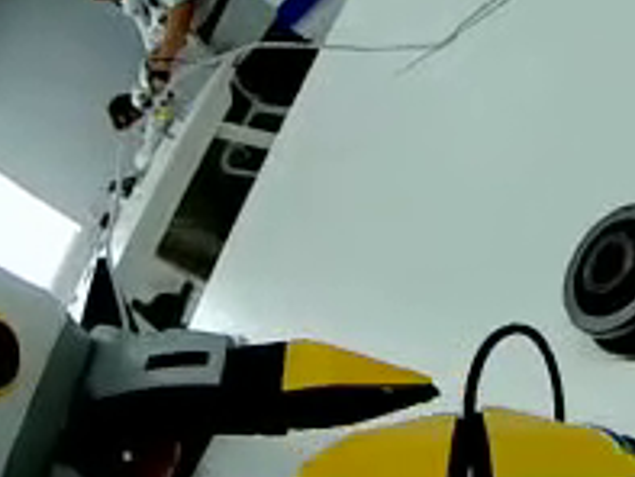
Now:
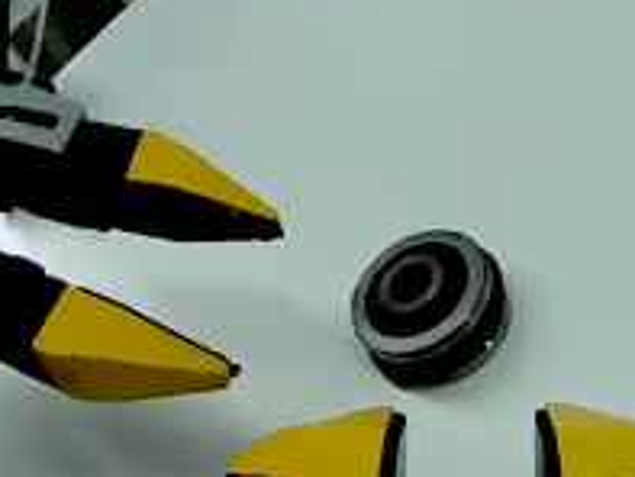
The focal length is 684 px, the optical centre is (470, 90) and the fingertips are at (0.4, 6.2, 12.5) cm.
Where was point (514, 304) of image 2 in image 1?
out of view
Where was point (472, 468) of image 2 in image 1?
out of view
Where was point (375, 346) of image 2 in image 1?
[593, 329]
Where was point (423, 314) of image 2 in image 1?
[627, 285]
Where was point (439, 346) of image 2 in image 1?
out of view
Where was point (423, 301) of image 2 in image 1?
[623, 274]
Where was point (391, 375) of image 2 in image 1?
[616, 350]
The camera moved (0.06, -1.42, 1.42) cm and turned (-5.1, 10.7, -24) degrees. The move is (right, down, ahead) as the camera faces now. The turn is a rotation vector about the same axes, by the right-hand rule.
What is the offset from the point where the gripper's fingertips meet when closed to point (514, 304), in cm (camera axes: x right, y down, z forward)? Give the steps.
In image 1: out of view, so can't triangulate
Estimated depth ≈ 18.5 cm
Right of the camera ≈ 1.3 cm
Down from the camera ≈ 6.0 cm
From the fingertips = (right, down, depth) − fingertips = (1.3, 6.0, 18.5) − (0.4, 6.2, 12.5) = (0.9, -0.2, 6.0) cm
Between the fingers? no
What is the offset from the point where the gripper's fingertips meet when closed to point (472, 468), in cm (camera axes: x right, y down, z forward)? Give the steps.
In image 1: out of view, so can't triangulate
Estimated depth ≈ 15.0 cm
Right of the camera ≈ 0.0 cm
Down from the camera ≈ 9.3 cm
From the fingertips = (right, down, depth) − fingertips = (0.0, 9.3, 15.0) − (0.4, 6.2, 12.5) = (-0.4, 3.1, 2.5) cm
Between the fingers? no
